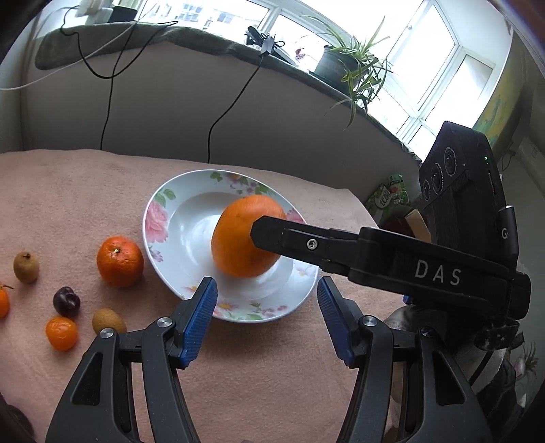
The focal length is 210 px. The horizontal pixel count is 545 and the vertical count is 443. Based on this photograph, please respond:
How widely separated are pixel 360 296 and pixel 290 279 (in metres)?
0.121

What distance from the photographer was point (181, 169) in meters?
0.269

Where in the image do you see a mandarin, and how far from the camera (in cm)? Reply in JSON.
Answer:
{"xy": [119, 261], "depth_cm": 12.4}

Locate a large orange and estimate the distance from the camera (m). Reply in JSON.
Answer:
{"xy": [238, 245], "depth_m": 0.147}

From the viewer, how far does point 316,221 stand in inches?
12.81

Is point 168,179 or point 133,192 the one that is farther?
point 168,179

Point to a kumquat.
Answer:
(61, 332)

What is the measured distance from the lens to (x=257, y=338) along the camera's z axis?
6.39 inches

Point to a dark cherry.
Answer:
(66, 301)

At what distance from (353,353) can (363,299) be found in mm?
221

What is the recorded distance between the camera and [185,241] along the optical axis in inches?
7.49

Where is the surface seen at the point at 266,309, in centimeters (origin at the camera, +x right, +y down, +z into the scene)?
(-0.1, 6.7, 16.0)

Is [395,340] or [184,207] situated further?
[184,207]

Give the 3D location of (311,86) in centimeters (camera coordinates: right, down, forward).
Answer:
(9.5, -31.2, 38.5)

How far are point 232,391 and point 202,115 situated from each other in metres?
0.429

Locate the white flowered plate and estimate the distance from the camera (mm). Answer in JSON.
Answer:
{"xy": [157, 218], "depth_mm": 170}

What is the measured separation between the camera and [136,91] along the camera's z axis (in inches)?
10.45

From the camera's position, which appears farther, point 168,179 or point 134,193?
point 168,179

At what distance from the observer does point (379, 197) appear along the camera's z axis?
0.782 metres

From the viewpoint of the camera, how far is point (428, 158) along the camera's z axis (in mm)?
121

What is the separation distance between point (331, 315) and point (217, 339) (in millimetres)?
103

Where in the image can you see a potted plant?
(341, 65)

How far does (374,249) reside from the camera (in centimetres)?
6.3
